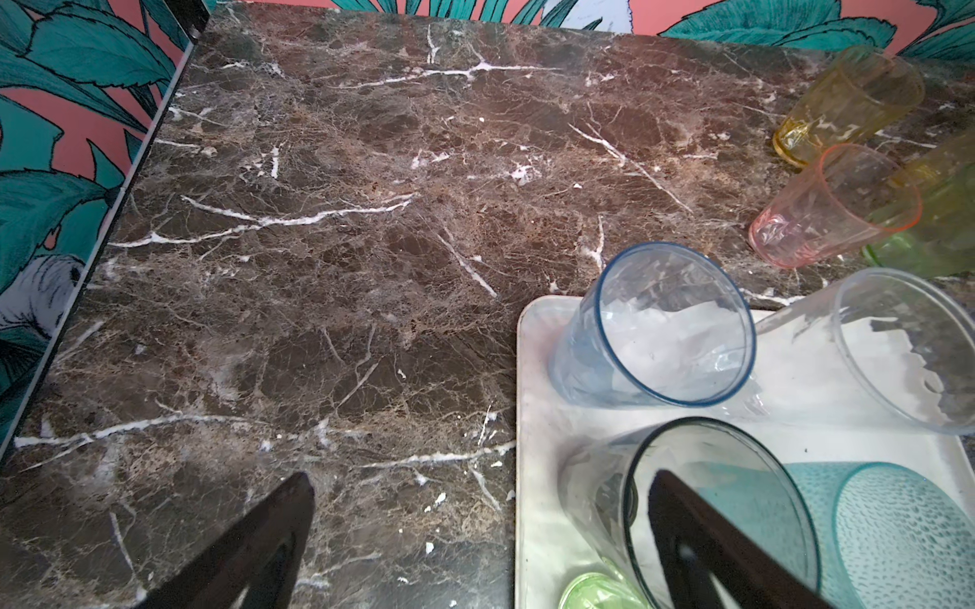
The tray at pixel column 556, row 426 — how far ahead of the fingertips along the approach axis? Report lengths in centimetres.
14.8 centimetres ahead.

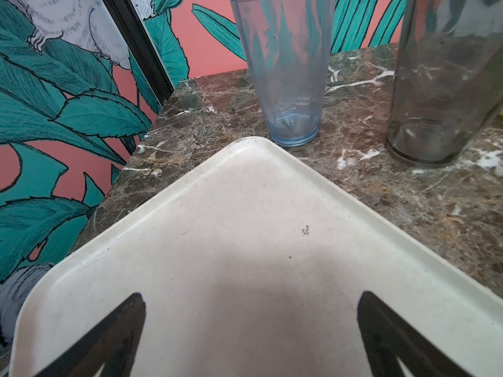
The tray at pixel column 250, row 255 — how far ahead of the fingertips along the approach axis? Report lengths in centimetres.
7.5 centimetres ahead.

